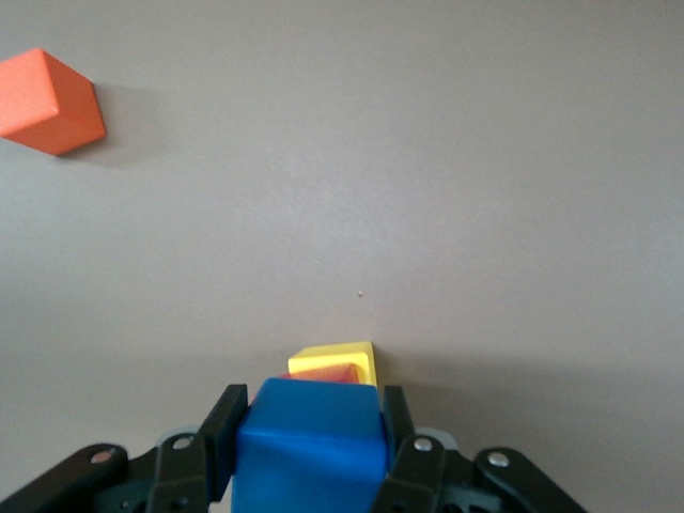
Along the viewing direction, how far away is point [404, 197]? 296mm.
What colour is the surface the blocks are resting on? Plain grey
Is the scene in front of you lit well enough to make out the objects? Yes, the light is a little dim and soft, but the objects are easy to make out.
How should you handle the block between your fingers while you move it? Keep a steady, even grip on both sides and move slowly so it doesn't slip or knock the blocks behind it.
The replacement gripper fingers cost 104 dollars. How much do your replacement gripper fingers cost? The replacement gripper fingers cost 104 dollars.
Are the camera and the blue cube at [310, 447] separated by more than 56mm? Yes.
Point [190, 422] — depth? 308mm.
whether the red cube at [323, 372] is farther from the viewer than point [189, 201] No.
